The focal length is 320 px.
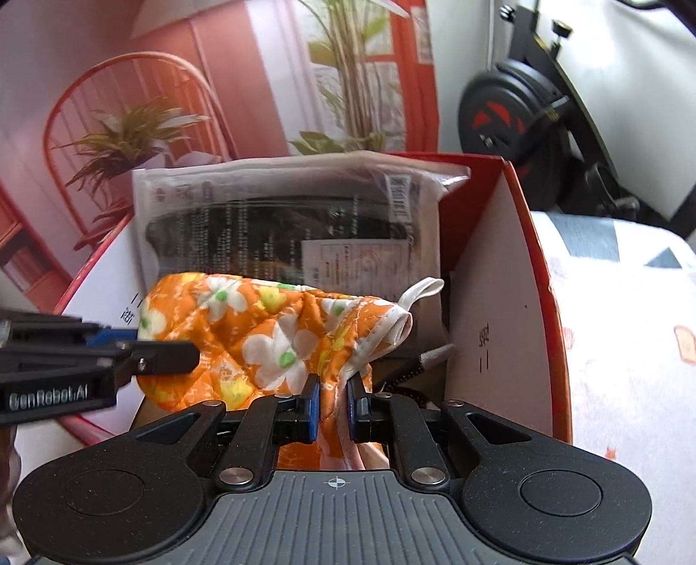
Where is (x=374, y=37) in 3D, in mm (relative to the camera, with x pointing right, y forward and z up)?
(63, 556, 528)

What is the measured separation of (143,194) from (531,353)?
0.296m

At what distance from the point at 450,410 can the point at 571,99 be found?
85.0 cm

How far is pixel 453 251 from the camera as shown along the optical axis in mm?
255

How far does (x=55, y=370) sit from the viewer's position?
2.96 inches

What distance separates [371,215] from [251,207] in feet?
0.276

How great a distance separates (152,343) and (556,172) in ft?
3.070

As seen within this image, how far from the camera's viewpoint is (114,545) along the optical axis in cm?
2.7

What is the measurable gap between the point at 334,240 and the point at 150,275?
0.165 m

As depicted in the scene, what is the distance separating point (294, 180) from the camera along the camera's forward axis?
0.218 metres

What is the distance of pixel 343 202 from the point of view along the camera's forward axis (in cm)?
21.4

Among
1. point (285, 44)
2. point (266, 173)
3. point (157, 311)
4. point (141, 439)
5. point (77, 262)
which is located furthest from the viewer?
point (77, 262)

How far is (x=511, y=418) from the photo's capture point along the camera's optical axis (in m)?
0.119

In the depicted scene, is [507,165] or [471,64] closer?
[507,165]

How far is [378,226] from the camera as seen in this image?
8.35 inches

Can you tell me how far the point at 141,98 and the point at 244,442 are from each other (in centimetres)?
69.5

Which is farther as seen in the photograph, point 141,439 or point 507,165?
point 507,165

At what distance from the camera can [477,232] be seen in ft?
0.755

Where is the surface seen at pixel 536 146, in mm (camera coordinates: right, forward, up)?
(517, 730, 378)

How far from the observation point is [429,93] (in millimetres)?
687

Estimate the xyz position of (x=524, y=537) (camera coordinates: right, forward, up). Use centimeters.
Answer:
(2.9, 3.5, -4.0)

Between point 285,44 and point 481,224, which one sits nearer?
point 481,224

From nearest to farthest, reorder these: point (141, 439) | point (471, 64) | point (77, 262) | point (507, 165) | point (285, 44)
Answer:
point (141, 439)
point (507, 165)
point (285, 44)
point (77, 262)
point (471, 64)
